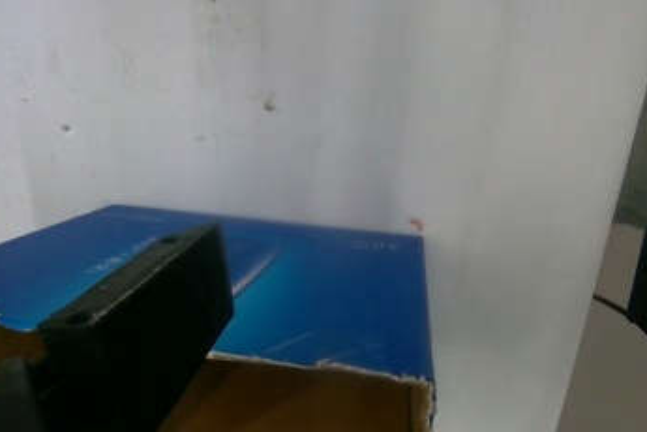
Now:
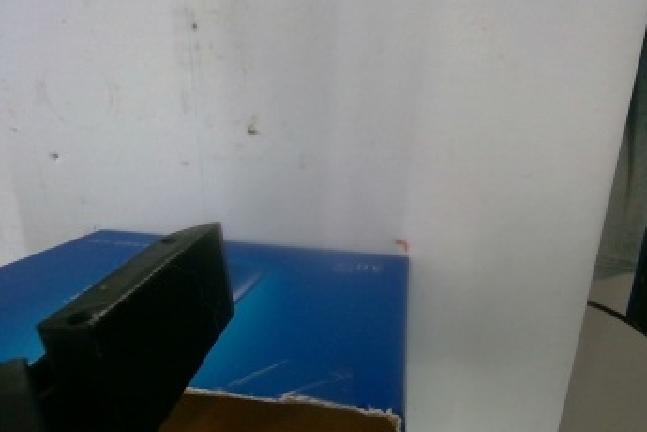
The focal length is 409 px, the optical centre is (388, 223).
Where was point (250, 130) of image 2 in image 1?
[267, 106]
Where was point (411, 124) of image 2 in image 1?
[430, 104]
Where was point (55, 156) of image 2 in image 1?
[66, 129]
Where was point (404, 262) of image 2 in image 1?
[419, 241]
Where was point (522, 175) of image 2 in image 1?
[538, 157]
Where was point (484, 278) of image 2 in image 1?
[496, 259]
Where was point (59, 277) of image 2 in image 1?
[78, 248]
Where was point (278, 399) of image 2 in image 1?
[313, 365]
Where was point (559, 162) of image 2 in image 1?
[575, 145]
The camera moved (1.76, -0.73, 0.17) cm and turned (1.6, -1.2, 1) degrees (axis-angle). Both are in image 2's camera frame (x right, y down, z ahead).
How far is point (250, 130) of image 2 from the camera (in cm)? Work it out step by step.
In image 1: (267, 106)
Lens distortion: small
Corrected for the turn = (267, 106) rotated by (-1.6, 1.2, -1) degrees = (275, 121)
Shift in x = 275 - 250 = 25 px
Pixels from centre = 275 - 388 = -113 px
Depth = (focal length · move right - pixels from centre · move ahead) / shift = (409 · 1.76 - (-113) · 0.17) / 25 = (719.84 - (-19.21)) / 25 = 739.05 / 25 = 29.6 cm
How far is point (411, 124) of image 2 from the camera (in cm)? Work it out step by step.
In image 1: (430, 104)
Lens distortion: small
Corrected for the turn = (430, 104) rotated by (-1.6, 1.2, -1) degrees = (436, 115)
Shift in x = 436 - 411 = 25 px
Pixels from centre = 436 - 388 = 48 px
Depth = (focal length · move right - pixels from centre · move ahead) / shift = (409 · 1.76 - 48 · 0.17) / 25 = (719.84 - 8.16) / 25 = 711.68 / 25 = 28.5 cm
